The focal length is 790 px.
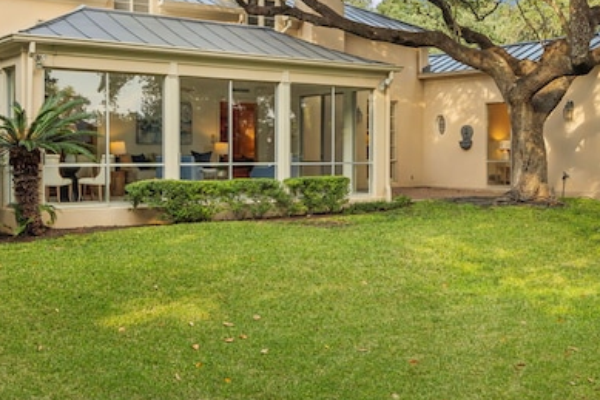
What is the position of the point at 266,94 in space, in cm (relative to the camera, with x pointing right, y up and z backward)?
(-61, 187, -1393)

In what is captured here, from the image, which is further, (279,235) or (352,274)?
(279,235)

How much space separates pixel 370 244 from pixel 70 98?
199 inches

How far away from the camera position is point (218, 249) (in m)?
9.44

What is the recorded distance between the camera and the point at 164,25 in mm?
13329

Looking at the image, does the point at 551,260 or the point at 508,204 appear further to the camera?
the point at 508,204

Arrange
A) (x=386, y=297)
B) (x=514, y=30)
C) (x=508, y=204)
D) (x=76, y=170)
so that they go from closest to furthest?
(x=386, y=297) → (x=76, y=170) → (x=508, y=204) → (x=514, y=30)

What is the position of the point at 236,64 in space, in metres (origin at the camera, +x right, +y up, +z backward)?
(-1.04, 2.24, -12.89)

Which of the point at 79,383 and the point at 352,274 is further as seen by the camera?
the point at 352,274

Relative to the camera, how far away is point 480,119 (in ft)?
60.0

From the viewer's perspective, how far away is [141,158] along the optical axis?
12.6m

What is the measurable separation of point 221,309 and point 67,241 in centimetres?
362

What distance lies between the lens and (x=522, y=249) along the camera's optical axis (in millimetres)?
10226

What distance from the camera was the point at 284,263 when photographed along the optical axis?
882 centimetres

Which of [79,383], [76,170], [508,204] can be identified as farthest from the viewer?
[508,204]

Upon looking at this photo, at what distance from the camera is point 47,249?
30.7ft

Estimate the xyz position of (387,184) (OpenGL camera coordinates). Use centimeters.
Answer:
(162, 29, -1451)

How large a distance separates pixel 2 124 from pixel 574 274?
8546mm

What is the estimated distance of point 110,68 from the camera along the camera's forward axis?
459 inches

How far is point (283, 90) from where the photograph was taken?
1346 cm

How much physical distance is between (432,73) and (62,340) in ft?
47.5

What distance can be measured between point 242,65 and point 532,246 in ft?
18.2

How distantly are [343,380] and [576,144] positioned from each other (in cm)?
1270
